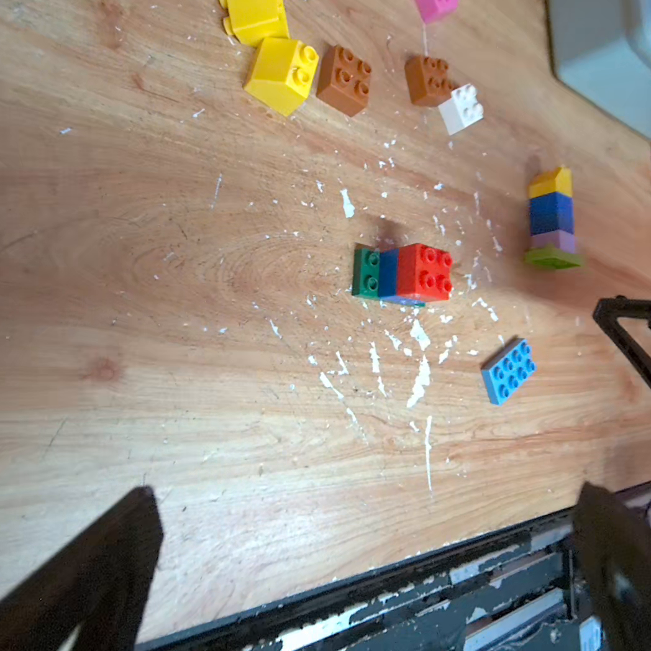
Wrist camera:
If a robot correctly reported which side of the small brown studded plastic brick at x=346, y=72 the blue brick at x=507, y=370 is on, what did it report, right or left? right
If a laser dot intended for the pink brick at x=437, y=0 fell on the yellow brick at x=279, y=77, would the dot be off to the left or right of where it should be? left
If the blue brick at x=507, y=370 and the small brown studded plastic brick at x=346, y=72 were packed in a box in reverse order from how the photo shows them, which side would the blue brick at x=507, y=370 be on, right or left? left
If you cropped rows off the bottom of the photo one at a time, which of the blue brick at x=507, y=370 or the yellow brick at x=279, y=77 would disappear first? the blue brick
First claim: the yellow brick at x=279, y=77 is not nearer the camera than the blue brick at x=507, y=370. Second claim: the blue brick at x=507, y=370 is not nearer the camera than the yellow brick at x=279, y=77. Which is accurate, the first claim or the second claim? the second claim
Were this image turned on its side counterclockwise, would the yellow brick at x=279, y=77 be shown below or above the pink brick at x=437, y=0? below
